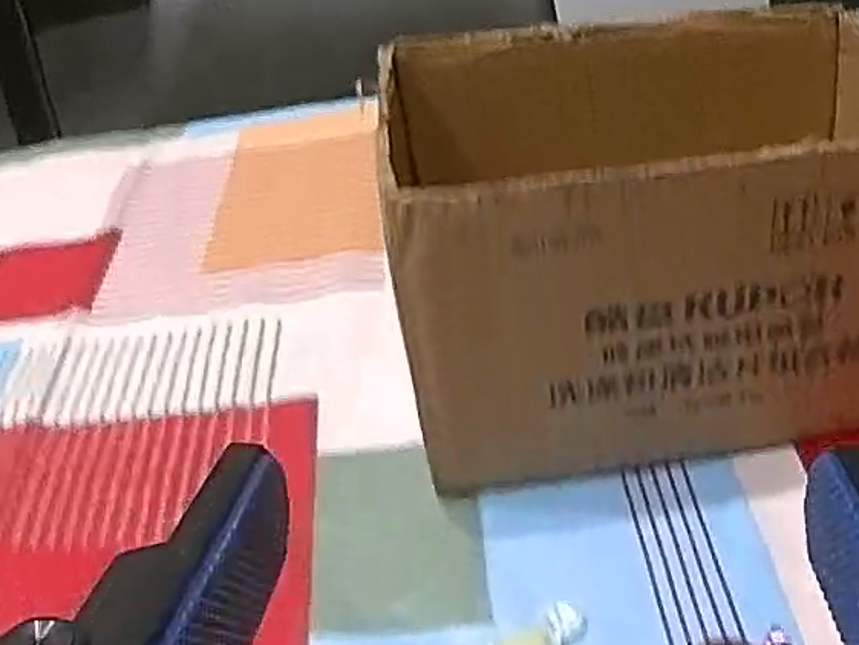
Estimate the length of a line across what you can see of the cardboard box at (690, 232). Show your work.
Real span: about 20.4 cm
Opposite edges: (671, 22), (710, 453)
Span in the image = sqrt((710 - 671)^2 + (453 - 22)^2) = 433 px
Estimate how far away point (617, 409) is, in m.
0.376
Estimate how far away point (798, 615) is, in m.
0.330
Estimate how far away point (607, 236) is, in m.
0.329
